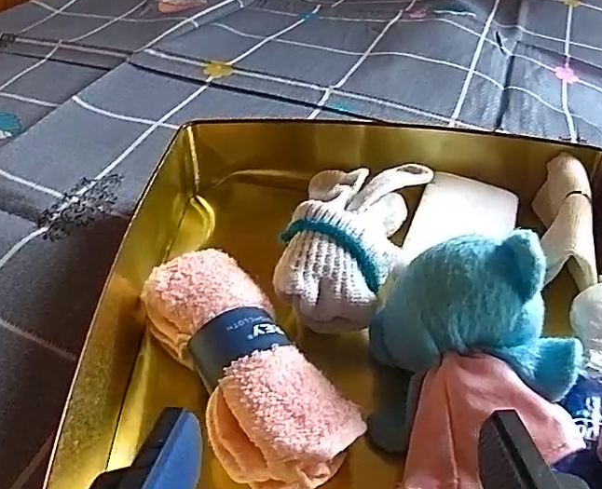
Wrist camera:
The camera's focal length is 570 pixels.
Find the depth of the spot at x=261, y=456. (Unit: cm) 19.9 cm
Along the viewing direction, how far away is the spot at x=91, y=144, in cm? 40.2 cm
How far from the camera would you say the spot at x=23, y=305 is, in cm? 28.3 cm
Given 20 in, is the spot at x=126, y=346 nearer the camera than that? yes
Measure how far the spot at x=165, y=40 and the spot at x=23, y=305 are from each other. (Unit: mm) 356 mm
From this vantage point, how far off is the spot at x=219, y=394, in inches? 8.4 in
